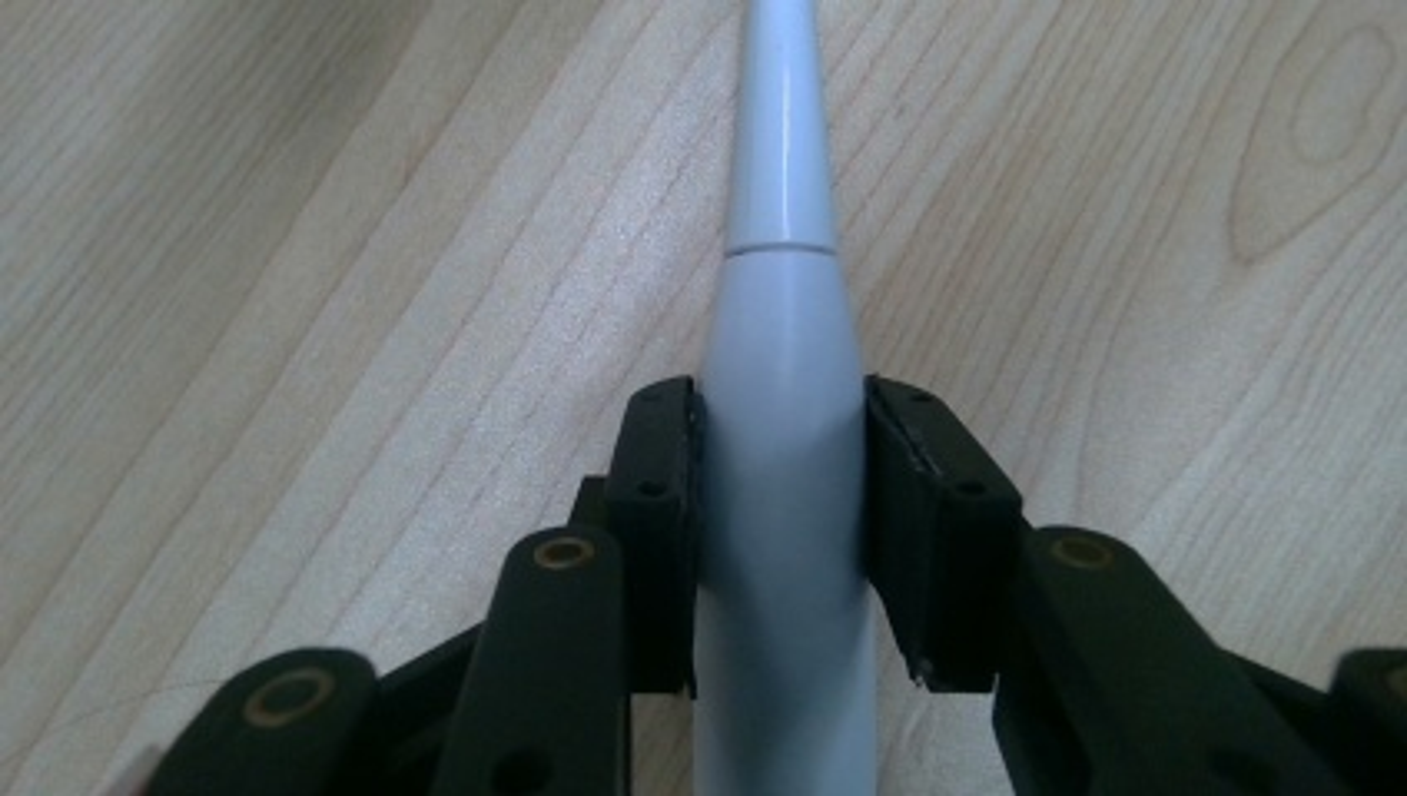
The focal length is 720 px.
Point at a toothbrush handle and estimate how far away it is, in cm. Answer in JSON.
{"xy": [781, 482], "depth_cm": 8.5}
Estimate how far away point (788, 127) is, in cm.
8.9
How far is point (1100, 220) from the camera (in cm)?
11.3
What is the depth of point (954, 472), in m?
0.07
